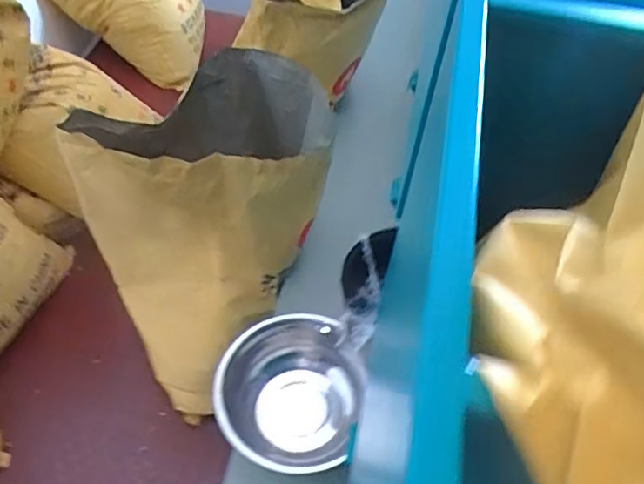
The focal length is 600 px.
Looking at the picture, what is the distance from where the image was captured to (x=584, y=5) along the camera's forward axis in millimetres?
396

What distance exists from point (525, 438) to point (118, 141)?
27.25 inches

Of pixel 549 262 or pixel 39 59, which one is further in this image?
pixel 39 59

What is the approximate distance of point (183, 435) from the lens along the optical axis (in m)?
1.196

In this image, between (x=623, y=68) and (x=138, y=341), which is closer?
(x=623, y=68)

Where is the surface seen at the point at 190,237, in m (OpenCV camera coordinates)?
(-0.217, -0.008, 0.978)

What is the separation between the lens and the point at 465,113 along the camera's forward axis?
0.609m

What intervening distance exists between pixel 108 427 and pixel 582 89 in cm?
106.6

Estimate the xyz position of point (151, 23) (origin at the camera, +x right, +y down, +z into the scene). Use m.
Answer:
(-0.467, -0.601, 1.635)

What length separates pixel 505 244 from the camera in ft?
0.996

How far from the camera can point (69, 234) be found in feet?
4.509

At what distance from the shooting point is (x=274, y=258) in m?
0.960

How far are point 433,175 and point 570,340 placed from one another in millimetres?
535

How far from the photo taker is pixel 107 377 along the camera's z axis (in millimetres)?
1253

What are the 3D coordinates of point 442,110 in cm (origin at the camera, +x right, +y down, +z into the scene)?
(12.9, -14.0, 63.8)

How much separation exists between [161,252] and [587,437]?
90.1cm

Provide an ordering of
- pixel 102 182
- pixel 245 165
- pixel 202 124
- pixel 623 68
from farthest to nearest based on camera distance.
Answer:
1. pixel 202 124
2. pixel 102 182
3. pixel 245 165
4. pixel 623 68

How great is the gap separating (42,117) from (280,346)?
2.436ft

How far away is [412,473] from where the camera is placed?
32.42 inches

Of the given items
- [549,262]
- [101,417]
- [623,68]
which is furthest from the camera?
[101,417]

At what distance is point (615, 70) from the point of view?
50.3 centimetres

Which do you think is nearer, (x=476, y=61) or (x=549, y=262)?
(x=549, y=262)

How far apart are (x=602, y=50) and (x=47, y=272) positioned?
118.1 centimetres
